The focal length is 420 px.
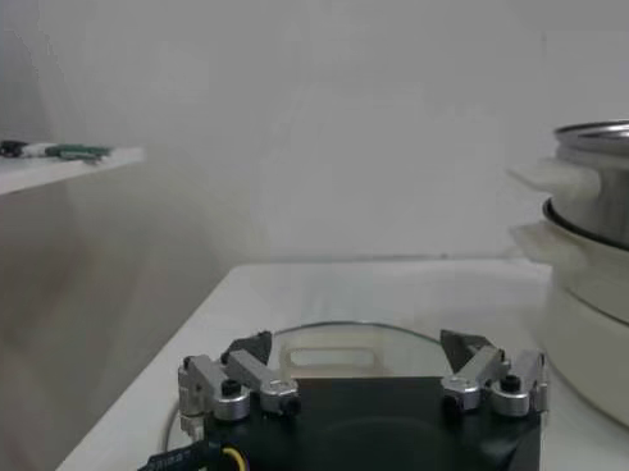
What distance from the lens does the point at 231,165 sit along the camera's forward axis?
698 mm

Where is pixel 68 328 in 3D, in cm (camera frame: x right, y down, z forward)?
(-48.5, 18.3, 84.8)

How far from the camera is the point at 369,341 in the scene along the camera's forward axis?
0.345 m

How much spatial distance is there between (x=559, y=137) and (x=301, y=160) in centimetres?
40.4

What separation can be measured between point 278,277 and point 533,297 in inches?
14.34

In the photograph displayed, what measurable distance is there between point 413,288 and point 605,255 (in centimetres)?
31.2

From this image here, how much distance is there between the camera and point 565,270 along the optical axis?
1.072ft

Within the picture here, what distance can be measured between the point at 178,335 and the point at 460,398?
1.405 ft

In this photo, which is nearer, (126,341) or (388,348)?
(388,348)

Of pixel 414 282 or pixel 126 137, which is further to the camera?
pixel 126 137

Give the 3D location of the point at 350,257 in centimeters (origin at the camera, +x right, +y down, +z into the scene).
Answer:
(6.2, 3.8, 71.2)

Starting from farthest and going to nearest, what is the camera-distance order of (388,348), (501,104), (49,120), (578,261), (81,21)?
(49,120), (81,21), (501,104), (388,348), (578,261)

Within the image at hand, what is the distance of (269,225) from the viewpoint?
0.719 metres

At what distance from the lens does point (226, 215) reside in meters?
0.726

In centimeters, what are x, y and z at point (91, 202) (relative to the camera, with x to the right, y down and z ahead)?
(-39.1, -5.7, 75.8)

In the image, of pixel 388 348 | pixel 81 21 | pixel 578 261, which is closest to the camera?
pixel 578 261

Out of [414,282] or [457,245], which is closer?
[414,282]

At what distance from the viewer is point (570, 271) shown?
32.3cm

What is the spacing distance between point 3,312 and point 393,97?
85.3 centimetres

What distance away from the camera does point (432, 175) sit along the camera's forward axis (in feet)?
2.135

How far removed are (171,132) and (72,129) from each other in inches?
6.87

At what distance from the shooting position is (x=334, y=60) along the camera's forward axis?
624mm

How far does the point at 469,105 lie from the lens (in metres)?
0.611
